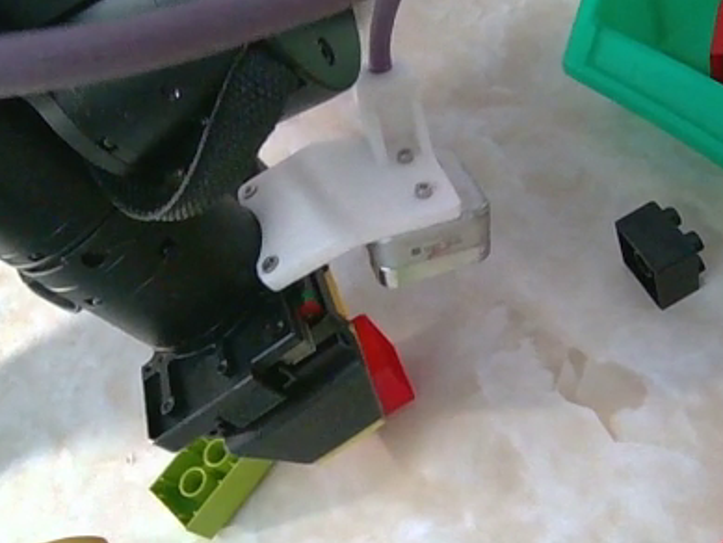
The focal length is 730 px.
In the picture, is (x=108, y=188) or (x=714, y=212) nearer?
(x=108, y=188)

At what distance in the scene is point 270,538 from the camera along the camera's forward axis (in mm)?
322

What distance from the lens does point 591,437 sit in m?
0.28

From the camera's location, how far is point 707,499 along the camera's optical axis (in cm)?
25.3

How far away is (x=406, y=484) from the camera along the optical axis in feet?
1.01

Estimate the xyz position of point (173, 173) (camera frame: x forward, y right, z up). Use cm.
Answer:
(17.8, -4.3, 2.3)

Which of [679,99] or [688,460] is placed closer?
[688,460]

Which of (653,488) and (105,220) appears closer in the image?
(105,220)

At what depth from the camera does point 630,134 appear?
357mm

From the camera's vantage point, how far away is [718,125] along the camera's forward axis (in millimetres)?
293

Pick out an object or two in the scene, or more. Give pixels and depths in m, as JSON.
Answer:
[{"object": "green bin", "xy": [668, 95], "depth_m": 0.312}]

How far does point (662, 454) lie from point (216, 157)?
0.20 metres

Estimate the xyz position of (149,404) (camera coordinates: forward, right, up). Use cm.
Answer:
(25.0, -6.9, -4.4)

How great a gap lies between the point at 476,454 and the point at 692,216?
0.14 meters

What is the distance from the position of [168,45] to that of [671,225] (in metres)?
0.23

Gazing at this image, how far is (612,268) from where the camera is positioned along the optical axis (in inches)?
12.66

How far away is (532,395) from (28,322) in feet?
1.05

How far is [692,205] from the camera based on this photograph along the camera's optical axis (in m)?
0.32
